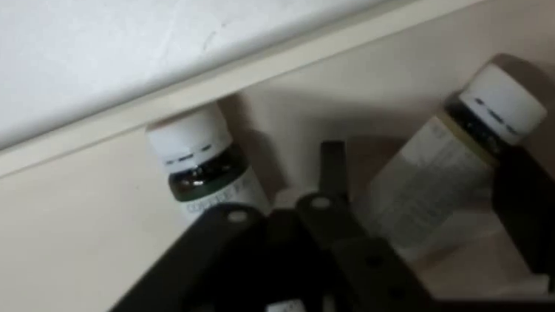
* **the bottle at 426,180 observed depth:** 15 cm
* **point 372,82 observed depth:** 16 cm
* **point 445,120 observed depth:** 15 cm
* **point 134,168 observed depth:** 18 cm
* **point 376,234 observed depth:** 16 cm
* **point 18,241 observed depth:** 19 cm
